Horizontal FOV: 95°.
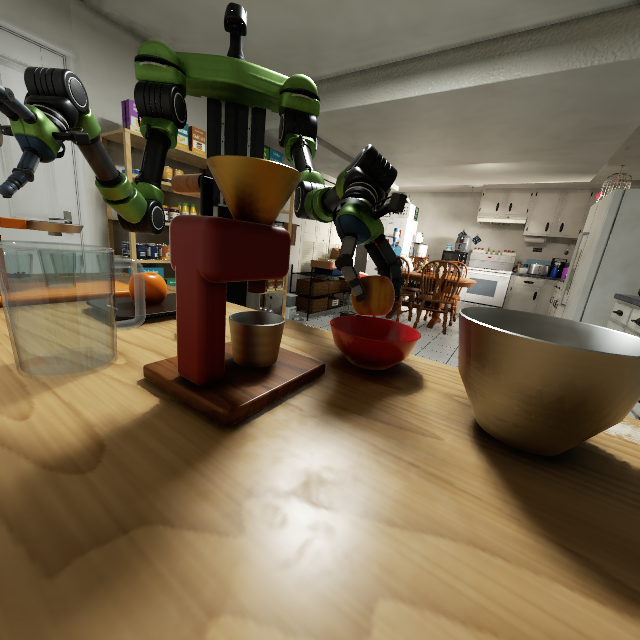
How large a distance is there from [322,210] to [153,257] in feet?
6.315

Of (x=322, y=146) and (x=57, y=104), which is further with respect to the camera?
(x=322, y=146)

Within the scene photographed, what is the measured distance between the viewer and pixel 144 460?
9.38 inches

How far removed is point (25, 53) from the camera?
1.678m

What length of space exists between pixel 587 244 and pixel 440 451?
11.353 feet

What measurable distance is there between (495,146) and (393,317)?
2.651 meters

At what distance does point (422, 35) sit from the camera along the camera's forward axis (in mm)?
1792

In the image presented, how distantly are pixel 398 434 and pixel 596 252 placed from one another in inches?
122.21

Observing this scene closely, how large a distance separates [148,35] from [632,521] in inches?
125.99

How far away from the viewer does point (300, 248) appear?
13.620ft

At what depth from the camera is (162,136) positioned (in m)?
0.919

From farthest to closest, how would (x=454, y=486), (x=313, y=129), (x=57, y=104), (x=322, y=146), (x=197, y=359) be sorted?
(x=322, y=146)
(x=313, y=129)
(x=57, y=104)
(x=197, y=359)
(x=454, y=486)

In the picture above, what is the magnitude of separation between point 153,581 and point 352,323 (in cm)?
44.0

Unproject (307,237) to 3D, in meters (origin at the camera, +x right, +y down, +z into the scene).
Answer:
(-0.182, -1.199, 4.249)

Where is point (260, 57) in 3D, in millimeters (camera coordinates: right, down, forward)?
(-445, -1962, 2185)

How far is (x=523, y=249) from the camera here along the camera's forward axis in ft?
17.892

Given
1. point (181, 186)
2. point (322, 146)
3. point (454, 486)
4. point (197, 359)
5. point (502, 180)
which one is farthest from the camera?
point (502, 180)

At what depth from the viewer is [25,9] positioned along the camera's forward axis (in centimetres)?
163.8

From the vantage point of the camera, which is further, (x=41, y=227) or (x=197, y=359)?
(x=41, y=227)

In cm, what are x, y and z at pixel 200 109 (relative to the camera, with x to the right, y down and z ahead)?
(-104.8, -184.6, 256.3)

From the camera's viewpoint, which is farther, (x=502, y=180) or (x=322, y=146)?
(x=502, y=180)

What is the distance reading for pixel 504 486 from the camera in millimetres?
252

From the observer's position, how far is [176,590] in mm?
155
